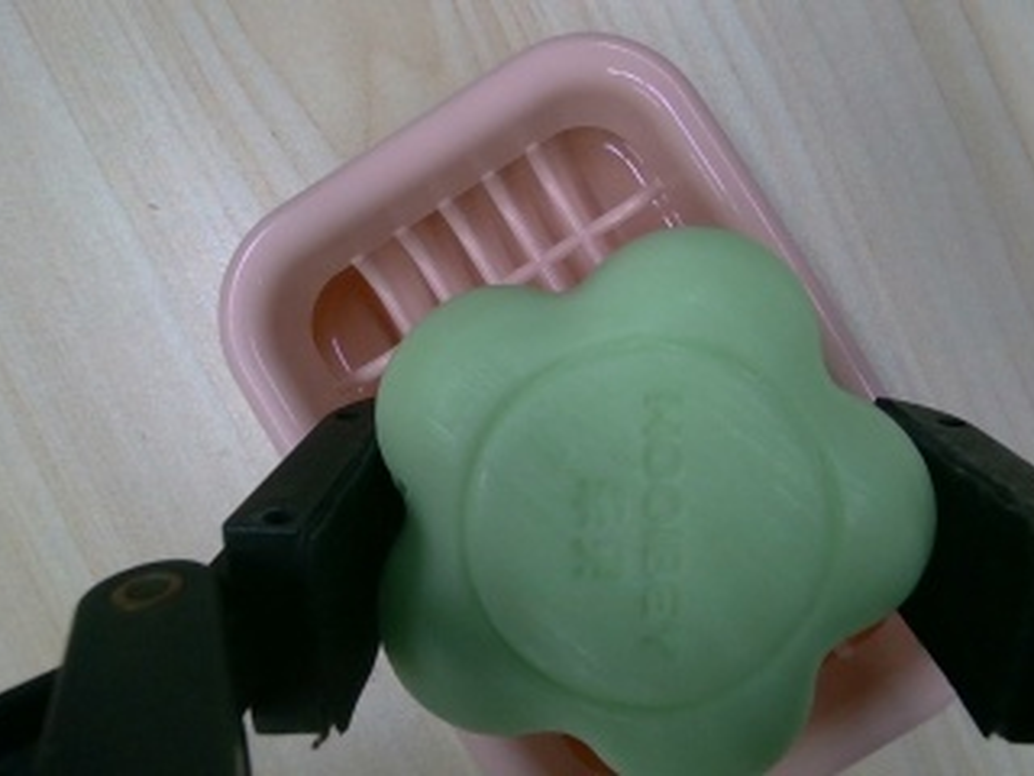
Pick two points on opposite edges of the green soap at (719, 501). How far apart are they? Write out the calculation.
Real size: about 5.6 cm
Edge pixels: (409, 507), (933, 498)
Size in pixels = sqrt((933 - 409)^2 + (507 - 498)^2) = 524 px
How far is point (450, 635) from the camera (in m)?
0.074
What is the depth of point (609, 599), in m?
0.069
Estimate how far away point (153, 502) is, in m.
0.144
